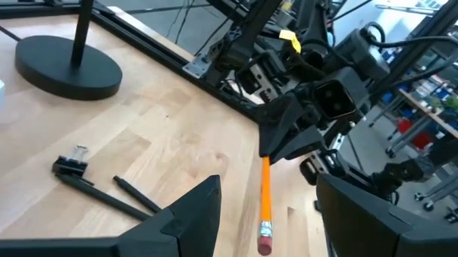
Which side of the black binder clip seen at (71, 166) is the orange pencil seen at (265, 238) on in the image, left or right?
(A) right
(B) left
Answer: A
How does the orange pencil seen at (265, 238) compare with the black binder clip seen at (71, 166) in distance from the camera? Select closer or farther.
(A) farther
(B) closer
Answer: B
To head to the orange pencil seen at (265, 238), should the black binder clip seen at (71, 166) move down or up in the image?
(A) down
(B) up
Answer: A
